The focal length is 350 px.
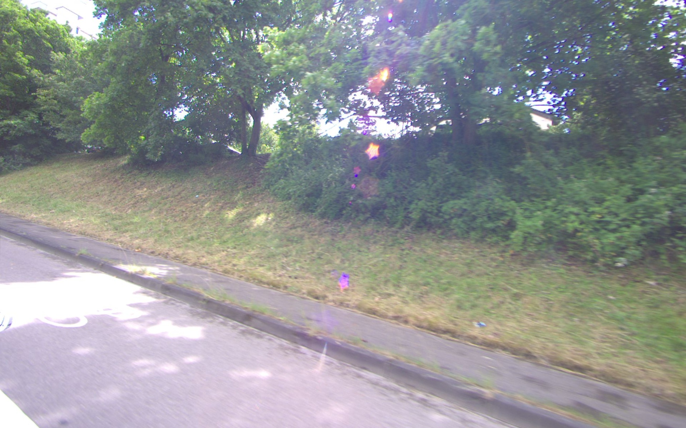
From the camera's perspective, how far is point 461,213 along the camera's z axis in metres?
8.16

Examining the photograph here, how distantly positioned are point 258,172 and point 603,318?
1313 centimetres

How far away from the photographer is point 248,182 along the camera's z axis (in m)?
14.3

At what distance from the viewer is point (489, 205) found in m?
7.79

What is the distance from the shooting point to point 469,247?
7.45m

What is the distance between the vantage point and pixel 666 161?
7125 mm

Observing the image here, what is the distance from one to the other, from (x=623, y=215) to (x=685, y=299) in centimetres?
150

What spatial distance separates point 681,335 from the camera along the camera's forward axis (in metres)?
4.66

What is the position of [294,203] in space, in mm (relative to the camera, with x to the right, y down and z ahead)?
(-1504, -595, 10585)

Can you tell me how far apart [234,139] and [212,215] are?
8367 millimetres

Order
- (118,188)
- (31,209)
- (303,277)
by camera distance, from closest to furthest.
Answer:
1. (303,277)
2. (31,209)
3. (118,188)

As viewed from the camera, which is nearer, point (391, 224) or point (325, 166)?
point (391, 224)

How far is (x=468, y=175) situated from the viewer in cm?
991

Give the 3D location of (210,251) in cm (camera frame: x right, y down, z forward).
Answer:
(-330, 66, 871)

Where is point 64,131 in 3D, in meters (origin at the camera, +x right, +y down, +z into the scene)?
(-18.44, -5.85, 23.25)

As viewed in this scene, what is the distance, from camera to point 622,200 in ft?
21.0

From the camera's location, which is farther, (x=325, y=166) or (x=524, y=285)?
(x=325, y=166)

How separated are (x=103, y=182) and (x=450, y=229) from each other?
17.6 metres

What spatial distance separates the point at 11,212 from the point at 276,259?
1284 cm

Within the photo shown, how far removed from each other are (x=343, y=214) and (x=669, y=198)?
22.4 ft

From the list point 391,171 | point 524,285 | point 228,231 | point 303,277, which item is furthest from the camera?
point 391,171

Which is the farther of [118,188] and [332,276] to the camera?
[118,188]

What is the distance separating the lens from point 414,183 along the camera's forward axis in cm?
878
